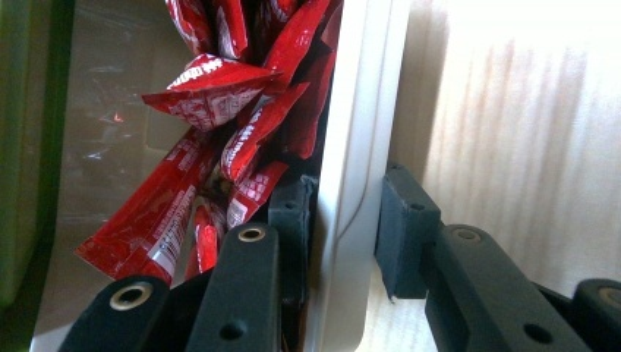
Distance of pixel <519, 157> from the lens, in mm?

100 mm

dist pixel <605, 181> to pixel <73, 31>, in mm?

228 mm

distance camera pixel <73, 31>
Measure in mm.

162 mm

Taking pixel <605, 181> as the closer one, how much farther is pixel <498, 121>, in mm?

22 mm

